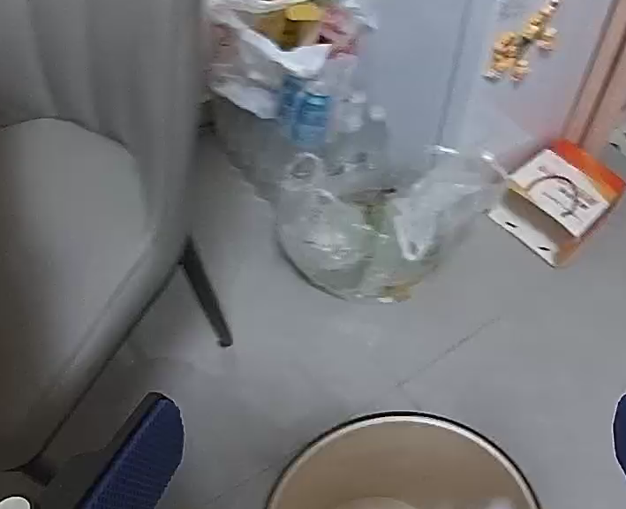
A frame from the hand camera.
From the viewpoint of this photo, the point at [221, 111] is 119.3 cm away.
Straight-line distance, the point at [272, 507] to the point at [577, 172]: 101.3 cm.
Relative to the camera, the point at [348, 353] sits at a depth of 96.0 cm.
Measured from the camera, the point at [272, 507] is 40.7 cm away.
